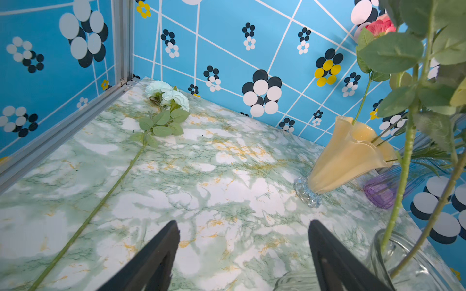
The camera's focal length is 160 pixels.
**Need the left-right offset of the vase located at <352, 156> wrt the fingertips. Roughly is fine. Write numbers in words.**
right two hundred thirty-eight millimetres

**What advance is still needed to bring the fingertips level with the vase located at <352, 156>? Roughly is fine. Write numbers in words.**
two hundred thirty-one millimetres

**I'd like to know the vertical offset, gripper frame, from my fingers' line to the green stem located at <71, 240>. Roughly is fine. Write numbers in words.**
down one hundred thirty-seven millimetres

